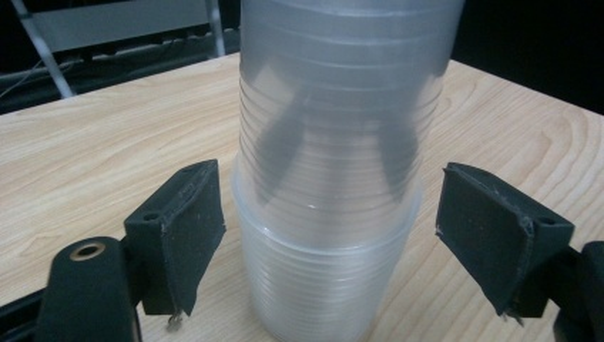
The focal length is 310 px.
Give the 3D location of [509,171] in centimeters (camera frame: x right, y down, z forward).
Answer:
(17.6, 0.0, 26.1)

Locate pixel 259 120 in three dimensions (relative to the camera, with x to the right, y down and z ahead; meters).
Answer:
(-0.011, -0.014, 0.082)

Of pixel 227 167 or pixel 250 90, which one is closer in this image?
pixel 250 90

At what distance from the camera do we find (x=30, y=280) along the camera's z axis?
0.583ft

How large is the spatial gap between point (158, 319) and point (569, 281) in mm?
175

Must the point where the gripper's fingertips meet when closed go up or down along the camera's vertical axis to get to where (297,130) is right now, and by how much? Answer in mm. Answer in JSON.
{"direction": "up", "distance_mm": 18}

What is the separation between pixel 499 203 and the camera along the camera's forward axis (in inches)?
2.97

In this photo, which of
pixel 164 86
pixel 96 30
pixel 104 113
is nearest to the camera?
pixel 104 113

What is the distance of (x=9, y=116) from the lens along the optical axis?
11.76 inches

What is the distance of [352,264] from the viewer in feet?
0.32

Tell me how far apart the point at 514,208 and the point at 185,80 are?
366 millimetres

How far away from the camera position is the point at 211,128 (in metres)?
0.29

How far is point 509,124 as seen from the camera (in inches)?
12.42

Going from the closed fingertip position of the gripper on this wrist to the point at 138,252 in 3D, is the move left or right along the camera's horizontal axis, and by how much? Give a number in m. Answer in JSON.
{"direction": "left", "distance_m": 0.044}

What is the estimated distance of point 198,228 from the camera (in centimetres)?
8.2

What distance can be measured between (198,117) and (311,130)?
0.26 meters

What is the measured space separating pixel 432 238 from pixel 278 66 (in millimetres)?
179

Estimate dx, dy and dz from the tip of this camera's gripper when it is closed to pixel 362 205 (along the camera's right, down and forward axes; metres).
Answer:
(0.007, 0.002, -0.027)

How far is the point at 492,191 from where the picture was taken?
8.0 centimetres

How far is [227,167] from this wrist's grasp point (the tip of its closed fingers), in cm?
15.8

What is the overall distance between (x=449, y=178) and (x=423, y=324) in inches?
4.29

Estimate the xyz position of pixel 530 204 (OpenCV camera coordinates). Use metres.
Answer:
(0.055, 0.008, 0.074)

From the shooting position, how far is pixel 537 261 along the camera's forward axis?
0.221 feet

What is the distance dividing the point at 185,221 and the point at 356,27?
0.189 feet

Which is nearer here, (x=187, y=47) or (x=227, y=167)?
(x=227, y=167)

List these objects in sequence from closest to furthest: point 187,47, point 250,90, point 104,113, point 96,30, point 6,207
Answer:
1. point 250,90
2. point 6,207
3. point 104,113
4. point 96,30
5. point 187,47

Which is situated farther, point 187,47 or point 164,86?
point 187,47
